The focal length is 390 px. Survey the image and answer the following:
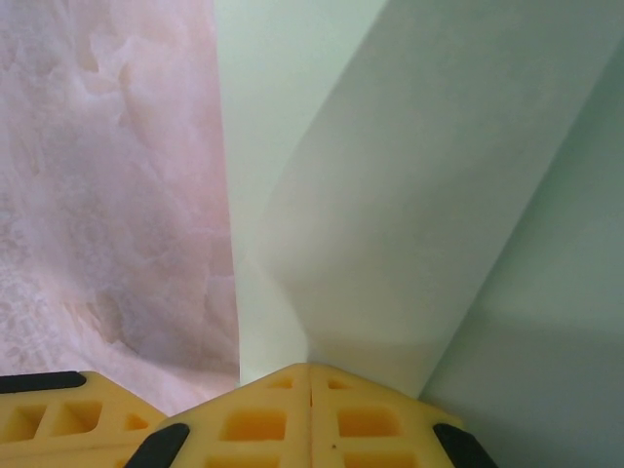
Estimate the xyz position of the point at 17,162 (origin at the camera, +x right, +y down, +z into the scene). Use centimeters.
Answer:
(-14.4, -3.7, 18.5)

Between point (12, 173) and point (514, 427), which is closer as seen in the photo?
point (514, 427)

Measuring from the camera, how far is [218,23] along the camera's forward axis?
78 mm

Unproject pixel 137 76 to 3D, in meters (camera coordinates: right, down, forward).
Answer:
(-0.046, -0.043, 0.101)

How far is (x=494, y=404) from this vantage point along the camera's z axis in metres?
0.063

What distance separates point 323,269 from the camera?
78 mm

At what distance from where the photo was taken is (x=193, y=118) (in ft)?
0.299

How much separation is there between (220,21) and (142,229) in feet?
0.236

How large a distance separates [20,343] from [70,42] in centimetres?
29.6

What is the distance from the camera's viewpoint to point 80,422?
0.318 ft

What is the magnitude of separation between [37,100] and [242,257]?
0.392 feet

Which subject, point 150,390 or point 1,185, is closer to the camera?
point 150,390

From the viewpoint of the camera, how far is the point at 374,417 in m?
0.071

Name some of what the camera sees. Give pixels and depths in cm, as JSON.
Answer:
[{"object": "paper", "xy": [409, 195], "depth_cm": 6.2}]

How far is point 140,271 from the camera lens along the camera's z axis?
0.133 metres

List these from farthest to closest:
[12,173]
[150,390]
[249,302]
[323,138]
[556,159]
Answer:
[12,173] > [150,390] > [249,302] > [323,138] > [556,159]

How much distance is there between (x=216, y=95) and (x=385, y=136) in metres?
0.043

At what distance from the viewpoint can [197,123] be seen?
9.1 centimetres
